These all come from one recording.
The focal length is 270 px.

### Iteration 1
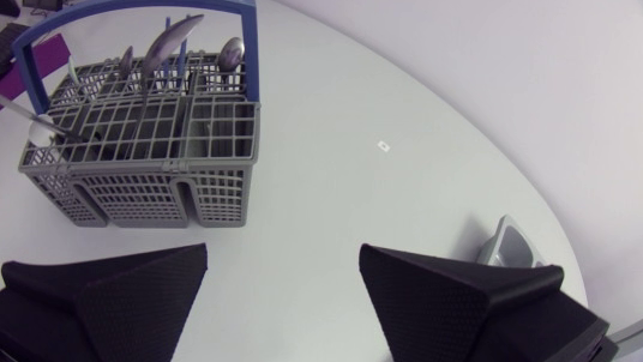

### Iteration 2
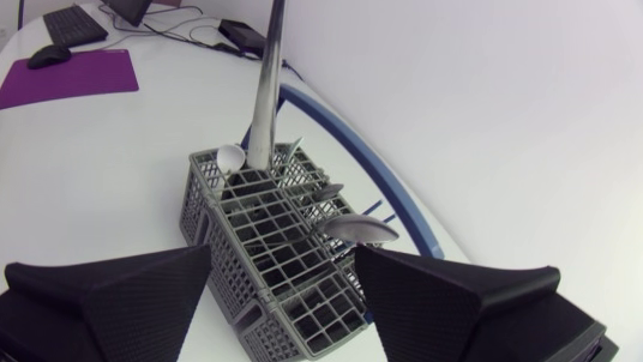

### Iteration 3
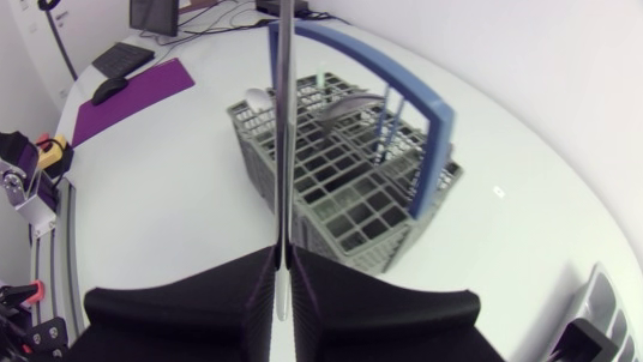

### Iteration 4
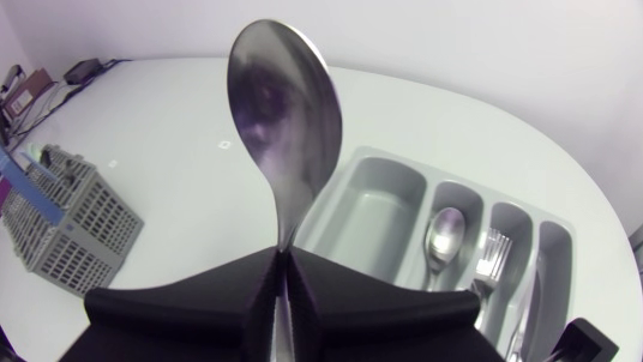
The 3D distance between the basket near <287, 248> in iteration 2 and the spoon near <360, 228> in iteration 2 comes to 7.9 cm.
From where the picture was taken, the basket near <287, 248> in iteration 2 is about 22.6 cm away.
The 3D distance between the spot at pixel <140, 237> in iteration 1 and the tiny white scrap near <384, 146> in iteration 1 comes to 35.0 cm.
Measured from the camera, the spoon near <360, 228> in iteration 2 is 17.6 cm away.
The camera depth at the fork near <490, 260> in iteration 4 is 24.3 cm.
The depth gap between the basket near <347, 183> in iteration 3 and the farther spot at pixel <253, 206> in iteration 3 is 13.2 cm.
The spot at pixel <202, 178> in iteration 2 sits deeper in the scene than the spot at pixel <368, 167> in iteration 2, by 4.0 cm.
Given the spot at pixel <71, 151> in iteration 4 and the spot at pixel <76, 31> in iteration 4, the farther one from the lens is the spot at pixel <76, 31> in iteration 4.
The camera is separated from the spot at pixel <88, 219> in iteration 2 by 23.9 cm.
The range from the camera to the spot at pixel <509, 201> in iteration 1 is 43.2 cm.
